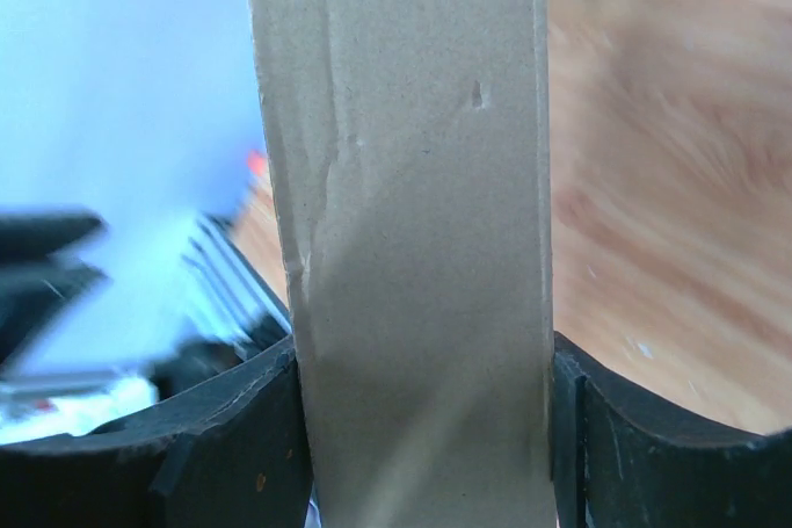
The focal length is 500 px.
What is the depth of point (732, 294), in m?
0.324
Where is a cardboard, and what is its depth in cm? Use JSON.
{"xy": [405, 81], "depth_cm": 9.8}
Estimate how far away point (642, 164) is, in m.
0.365
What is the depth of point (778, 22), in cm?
32.1
